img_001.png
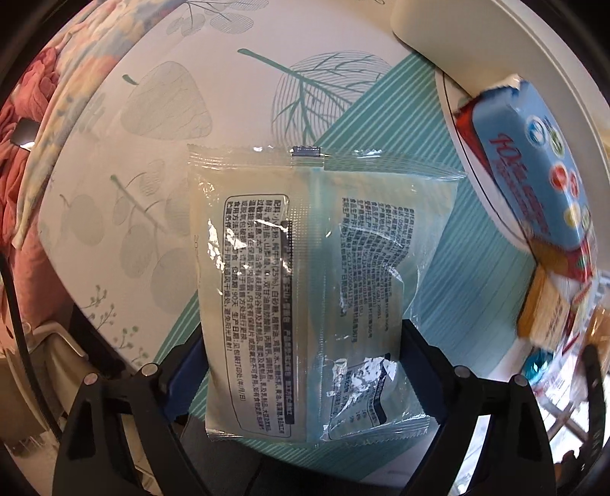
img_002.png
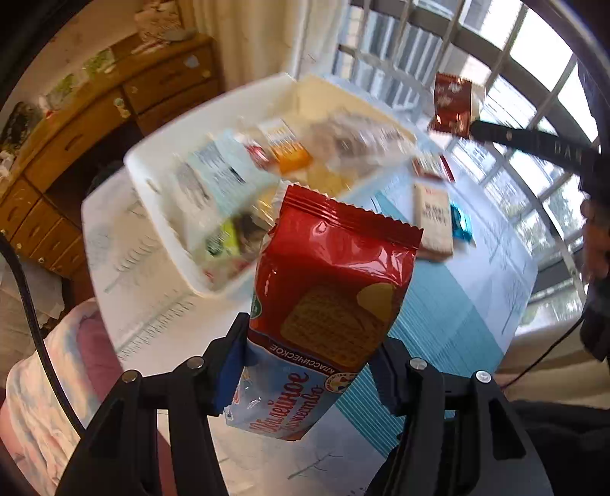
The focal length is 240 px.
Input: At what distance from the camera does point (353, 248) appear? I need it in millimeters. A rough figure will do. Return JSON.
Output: {"estimate_mm": 72}
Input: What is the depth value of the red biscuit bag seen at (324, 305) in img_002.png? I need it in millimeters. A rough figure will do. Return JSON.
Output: {"estimate_mm": 73}
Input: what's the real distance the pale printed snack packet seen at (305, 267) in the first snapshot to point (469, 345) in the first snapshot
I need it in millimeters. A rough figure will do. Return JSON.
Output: {"estimate_mm": 128}
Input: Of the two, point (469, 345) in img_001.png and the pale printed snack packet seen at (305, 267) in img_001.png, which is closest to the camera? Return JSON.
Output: {"estimate": "pale printed snack packet seen at (305, 267) in img_001.png"}
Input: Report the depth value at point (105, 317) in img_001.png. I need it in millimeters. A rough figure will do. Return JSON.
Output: {"estimate_mm": 112}
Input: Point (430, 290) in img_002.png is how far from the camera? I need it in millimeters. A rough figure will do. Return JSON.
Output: {"estimate_mm": 269}
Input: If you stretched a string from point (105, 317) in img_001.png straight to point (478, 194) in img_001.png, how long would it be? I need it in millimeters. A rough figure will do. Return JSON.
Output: {"estimate_mm": 246}
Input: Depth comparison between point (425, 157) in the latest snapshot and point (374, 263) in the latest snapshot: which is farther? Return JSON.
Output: {"estimate": "point (425, 157) in the latest snapshot"}
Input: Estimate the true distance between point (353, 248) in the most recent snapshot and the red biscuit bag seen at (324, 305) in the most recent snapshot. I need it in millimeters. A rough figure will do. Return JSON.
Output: {"estimate_mm": 20}
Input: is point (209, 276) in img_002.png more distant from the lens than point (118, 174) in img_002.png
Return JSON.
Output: {"estimate": false}
